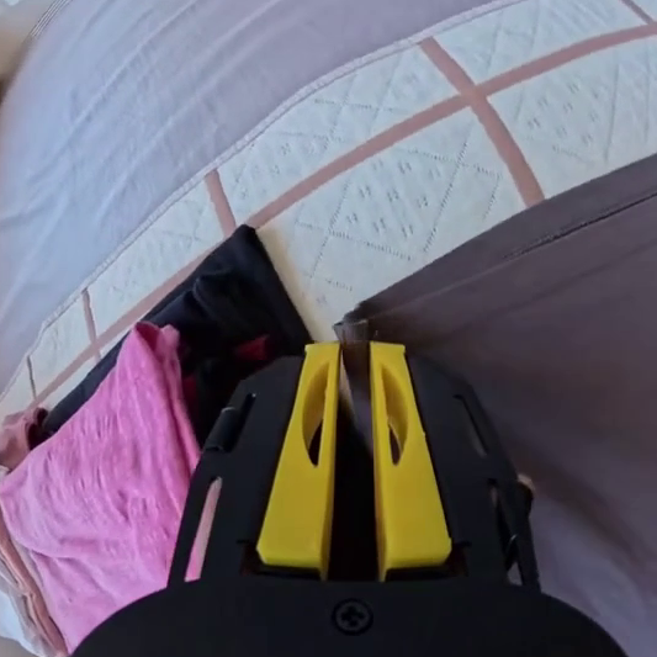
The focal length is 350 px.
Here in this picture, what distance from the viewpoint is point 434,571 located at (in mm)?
57

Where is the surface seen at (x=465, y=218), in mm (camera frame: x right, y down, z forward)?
(80, -66, 190)

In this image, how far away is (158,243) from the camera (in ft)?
0.920

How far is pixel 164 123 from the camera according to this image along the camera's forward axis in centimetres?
28.7

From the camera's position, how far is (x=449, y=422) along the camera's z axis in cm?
8.7

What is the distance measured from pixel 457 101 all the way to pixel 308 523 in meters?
0.248

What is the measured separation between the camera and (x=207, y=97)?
0.269 meters

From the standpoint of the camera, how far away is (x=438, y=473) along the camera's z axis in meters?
0.074

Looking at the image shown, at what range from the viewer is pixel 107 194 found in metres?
0.315

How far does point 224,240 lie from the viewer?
252mm

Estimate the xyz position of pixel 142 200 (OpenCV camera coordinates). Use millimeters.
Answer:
(-178, -125, 293)

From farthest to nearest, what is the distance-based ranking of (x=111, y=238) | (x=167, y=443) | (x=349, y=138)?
1. (x=111, y=238)
2. (x=349, y=138)
3. (x=167, y=443)

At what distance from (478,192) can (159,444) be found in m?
0.232

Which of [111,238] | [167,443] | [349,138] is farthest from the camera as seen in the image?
[111,238]

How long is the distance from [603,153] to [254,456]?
0.248 meters

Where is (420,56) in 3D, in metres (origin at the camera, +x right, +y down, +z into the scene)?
(0.066, -0.201, 0.203)

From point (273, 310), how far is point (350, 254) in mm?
60

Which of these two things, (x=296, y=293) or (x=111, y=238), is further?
(x=111, y=238)

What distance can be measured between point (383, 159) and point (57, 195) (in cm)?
45.3

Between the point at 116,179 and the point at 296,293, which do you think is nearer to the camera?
the point at 296,293

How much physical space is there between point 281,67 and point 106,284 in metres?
0.261

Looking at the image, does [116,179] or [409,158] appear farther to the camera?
[116,179]

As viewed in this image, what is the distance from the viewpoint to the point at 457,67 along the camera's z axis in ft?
0.634
